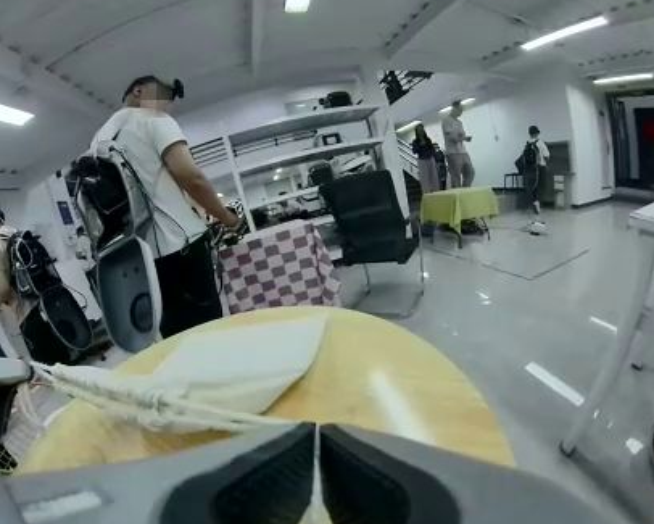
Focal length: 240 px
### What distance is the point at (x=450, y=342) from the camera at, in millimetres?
About 1312 millimetres.

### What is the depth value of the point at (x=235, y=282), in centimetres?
Its depth is about 145.9 centimetres.

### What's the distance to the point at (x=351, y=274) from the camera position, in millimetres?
Depth: 2790 millimetres.

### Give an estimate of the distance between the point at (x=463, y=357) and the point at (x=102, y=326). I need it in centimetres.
Best guess: 440.6 centimetres.

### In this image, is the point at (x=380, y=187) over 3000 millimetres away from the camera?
no

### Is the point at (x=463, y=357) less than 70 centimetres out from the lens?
no

